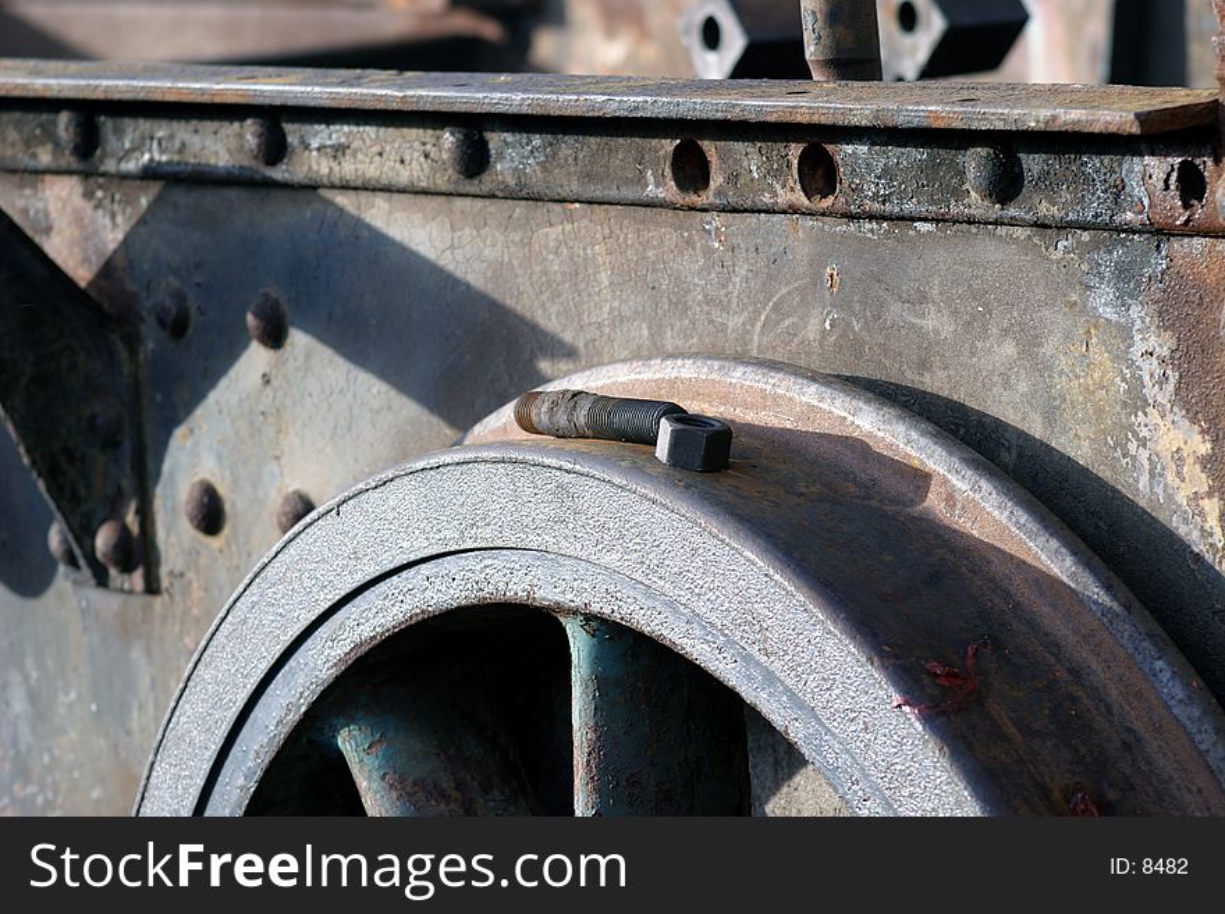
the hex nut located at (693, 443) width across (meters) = 0.04
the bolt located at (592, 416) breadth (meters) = 0.02
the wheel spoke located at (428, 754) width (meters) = 0.08
